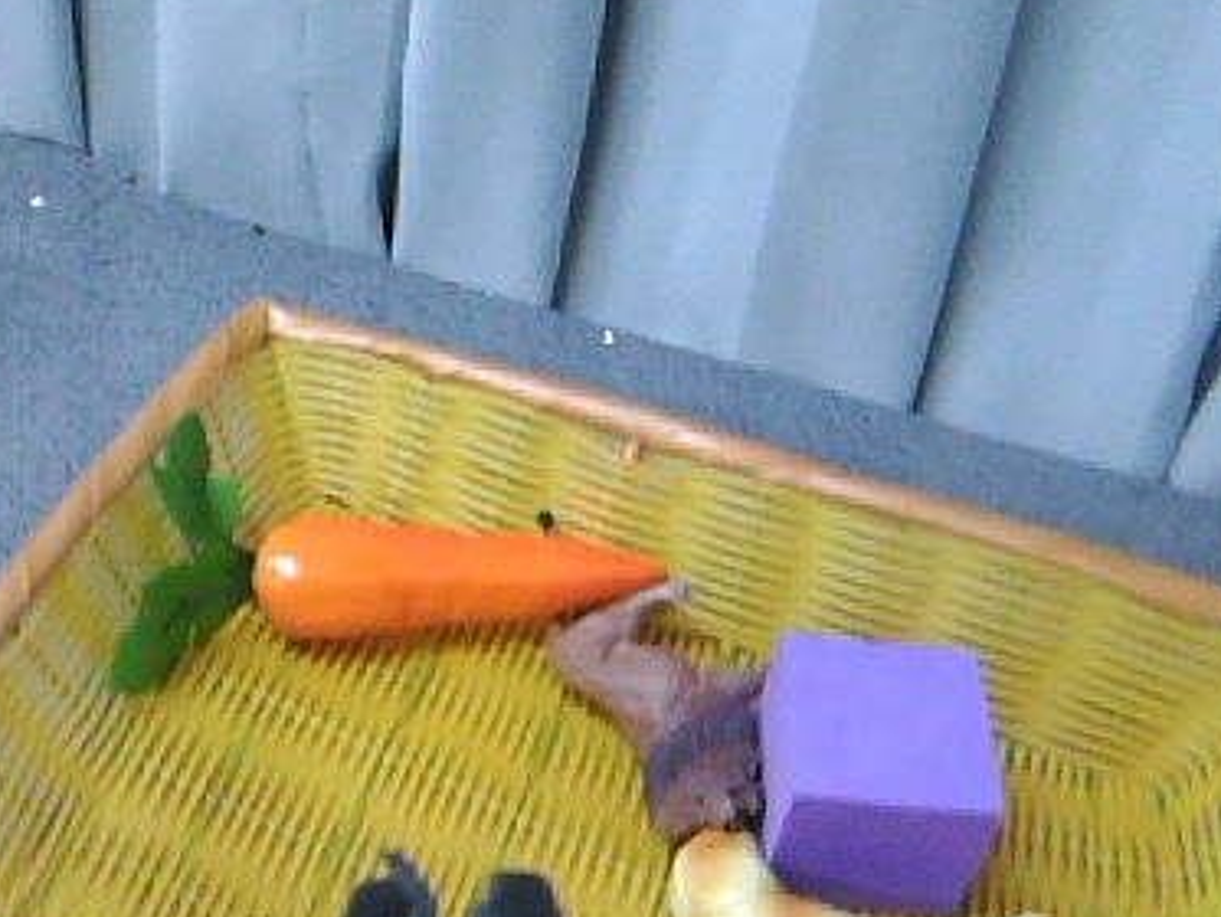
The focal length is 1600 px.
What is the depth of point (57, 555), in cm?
48.0
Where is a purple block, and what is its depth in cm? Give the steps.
Location: (882, 771)
Edge pixels: (763, 762), (1004, 786)
Size in pixels = sqrt((1004 - 763)**2 + (786 - 762)**2) = 242 px
Actual size ~ 6.6 cm
Distance from the camera = focal length * actual size / size in pixels = 1600 * 6.6 / 242 = 43.6 cm
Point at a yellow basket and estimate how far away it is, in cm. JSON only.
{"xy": [135, 866], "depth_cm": 46.7}
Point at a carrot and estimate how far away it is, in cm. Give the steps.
Location: (338, 574)
Edge pixels: (256, 576), (666, 576)
Size in pixels = 666 - 256 = 410 px
Actual size ~ 13.8 cm
Distance from the camera = focal length * actual size / size in pixels = 1600 * 13.8 / 410 = 53.9 cm
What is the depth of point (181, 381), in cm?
54.4
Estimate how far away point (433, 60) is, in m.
0.643
